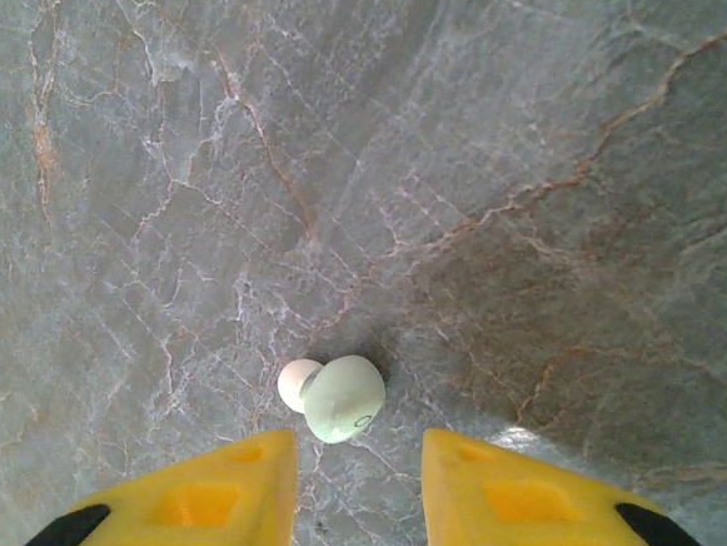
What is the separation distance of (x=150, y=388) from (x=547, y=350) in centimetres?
13.6

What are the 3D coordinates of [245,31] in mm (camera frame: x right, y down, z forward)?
(-23, -47, 95)

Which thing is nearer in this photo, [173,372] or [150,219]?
[150,219]

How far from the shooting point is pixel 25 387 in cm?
23.3

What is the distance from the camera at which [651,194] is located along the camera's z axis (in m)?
0.07

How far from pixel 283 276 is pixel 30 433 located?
22.8 cm

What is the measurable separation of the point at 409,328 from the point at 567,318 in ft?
0.10

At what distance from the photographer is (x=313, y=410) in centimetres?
10.5

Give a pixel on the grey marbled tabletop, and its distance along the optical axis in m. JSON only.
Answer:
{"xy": [516, 160], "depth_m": 0.078}

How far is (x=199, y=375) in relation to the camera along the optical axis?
0.15 metres

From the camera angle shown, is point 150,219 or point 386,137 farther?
point 150,219

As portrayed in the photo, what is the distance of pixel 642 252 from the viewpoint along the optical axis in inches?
2.88

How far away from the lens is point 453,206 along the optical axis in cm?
8.6

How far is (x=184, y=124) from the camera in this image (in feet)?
0.37

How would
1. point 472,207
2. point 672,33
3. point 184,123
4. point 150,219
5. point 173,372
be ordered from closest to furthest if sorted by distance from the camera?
point 672,33 → point 472,207 → point 184,123 → point 150,219 → point 173,372

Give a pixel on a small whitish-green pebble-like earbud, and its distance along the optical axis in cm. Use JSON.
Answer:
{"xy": [333, 397], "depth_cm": 10.2}

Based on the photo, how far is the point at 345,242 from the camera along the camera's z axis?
0.332 feet

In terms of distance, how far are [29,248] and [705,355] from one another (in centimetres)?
20.5

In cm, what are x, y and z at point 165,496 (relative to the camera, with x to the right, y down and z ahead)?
(-2.8, 3.1, 6.8)
